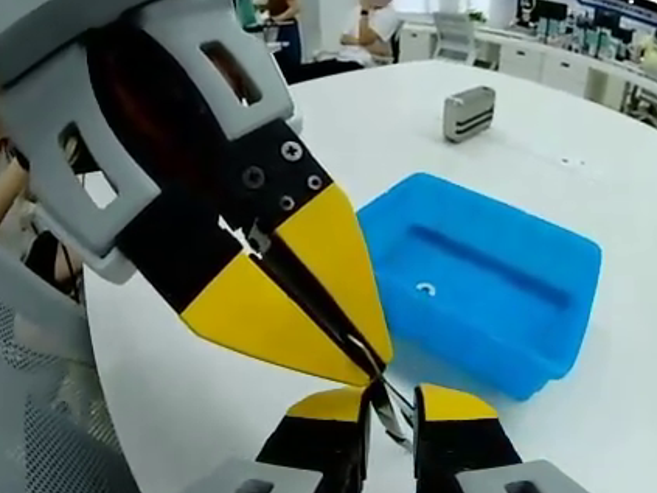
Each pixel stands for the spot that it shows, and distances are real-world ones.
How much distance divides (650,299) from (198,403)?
0.369 meters

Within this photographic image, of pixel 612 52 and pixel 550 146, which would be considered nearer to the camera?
pixel 550 146

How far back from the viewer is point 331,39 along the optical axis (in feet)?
10.773

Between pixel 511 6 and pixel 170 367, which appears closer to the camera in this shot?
pixel 170 367

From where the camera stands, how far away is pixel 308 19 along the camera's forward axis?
3.609 meters

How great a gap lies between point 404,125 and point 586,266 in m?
0.384

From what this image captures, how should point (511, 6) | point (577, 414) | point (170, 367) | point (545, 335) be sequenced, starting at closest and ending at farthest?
point (577, 414) < point (545, 335) < point (170, 367) < point (511, 6)

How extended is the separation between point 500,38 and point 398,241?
8.868 feet

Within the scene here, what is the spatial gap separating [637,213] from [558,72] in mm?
2200

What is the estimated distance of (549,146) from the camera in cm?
41.1

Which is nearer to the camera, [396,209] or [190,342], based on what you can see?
[190,342]

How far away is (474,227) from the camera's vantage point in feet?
0.813

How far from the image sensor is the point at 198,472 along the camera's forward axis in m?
0.151

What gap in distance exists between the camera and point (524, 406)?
15.6cm

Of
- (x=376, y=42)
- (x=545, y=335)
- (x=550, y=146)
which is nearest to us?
(x=545, y=335)

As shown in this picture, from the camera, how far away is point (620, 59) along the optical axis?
2.621m

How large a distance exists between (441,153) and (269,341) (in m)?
0.402

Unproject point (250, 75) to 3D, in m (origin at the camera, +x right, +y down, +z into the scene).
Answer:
(-0.023, -0.045, 0.079)

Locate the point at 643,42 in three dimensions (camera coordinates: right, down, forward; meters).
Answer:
(3.927, -2.641, 2.085)

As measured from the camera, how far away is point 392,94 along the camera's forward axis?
0.646 meters

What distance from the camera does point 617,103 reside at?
8.207 ft

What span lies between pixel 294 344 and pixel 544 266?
0.729ft

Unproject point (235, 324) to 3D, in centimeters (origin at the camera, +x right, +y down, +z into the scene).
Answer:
(-2.0, 1.7, 6.8)
